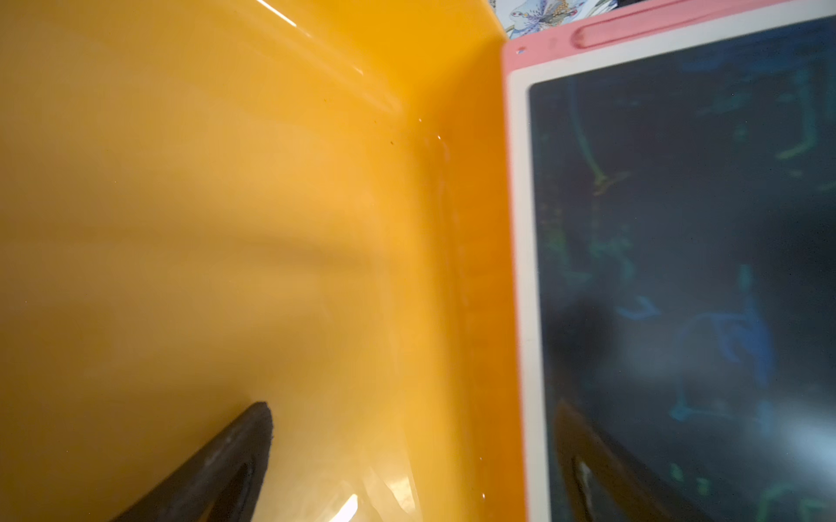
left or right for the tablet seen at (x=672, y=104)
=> right
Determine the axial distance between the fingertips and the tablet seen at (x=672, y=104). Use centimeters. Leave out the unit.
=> 6.7
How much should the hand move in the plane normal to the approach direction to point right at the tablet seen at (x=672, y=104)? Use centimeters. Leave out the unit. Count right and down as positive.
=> 10.3, -8.6
